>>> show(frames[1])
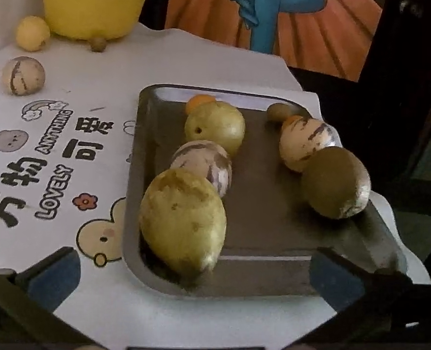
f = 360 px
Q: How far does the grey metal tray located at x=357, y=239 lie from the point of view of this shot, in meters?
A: 0.272
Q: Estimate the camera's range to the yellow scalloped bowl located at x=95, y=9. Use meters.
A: 0.492
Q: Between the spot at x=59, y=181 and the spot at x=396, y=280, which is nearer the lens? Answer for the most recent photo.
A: spot at x=396, y=280
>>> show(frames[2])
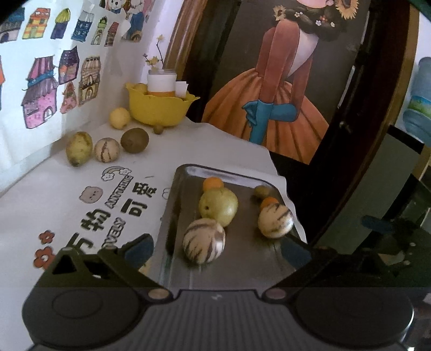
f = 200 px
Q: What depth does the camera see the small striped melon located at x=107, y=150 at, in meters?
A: 0.308
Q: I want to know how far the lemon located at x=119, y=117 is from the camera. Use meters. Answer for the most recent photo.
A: 0.430
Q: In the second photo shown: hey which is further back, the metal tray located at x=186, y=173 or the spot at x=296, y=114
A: spot at x=296, y=114
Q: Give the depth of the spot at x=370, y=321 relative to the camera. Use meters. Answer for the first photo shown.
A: 0.074
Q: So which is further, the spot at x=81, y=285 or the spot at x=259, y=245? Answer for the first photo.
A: spot at x=259, y=245
